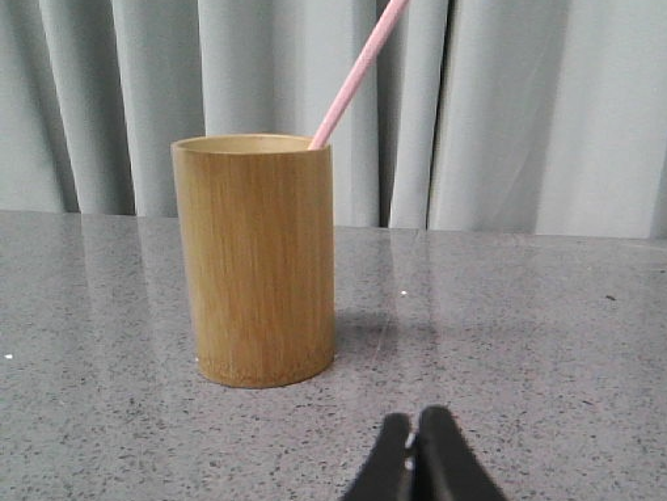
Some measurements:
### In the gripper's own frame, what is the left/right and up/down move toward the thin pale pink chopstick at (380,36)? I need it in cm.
left 2.2 cm and up 7.3 cm

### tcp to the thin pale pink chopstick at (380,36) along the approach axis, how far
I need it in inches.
9.8 in

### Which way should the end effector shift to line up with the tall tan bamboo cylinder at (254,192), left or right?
left

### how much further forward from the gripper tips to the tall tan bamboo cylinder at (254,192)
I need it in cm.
21.3 cm

